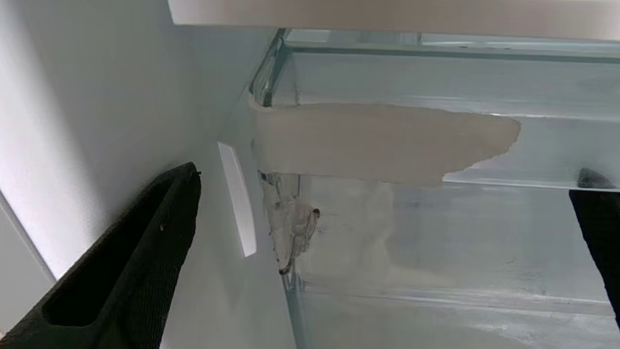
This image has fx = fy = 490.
The 3D distance between the surface at (11, 37) and the surface at (1, 68) comes to 0.7 centimetres.
The camera sees the surface at (187, 127) at a depth of 13.3 centimetres.
From the viewpoint of this photo, the surface at (1, 68) is 9.8 centimetres away.
Measured from the camera, the surface at (27, 75) is 9.9 centimetres away.
The estimated depth of the surface at (124, 169) from the camera is 11.6 centimetres.
The surface at (124, 169) lies at a distance from the surface at (50, 154) of about 1.5 centimetres.
